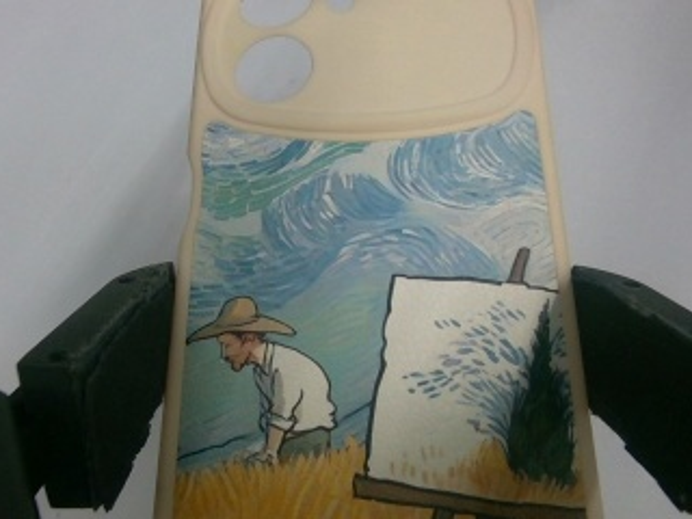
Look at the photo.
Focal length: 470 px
How much distance separates the camera from pixel 336,61, in cm? 9.7 cm
how far between pixel 522,485 and the case @ 368,282
Report lengths in cm. 3.9 cm
camera to the case @ 368,282 distance pls
Report lengths in cm. 8.1 cm
At what distance from the camera does pixel 643,329 appear, in cm? 7.0 cm
What is the direct line distance between pixel 174,498 and pixel 619,27, in cm? 30.6 cm
Can you tell if pixel 174,498 is more than 3.5 cm away from the camera? yes
Am I right that pixel 388,94 is closer to the camera than pixel 522,485, or not? no
Estimate how far from the lens pixel 619,27 is. Report lengths in cm. 26.0 cm
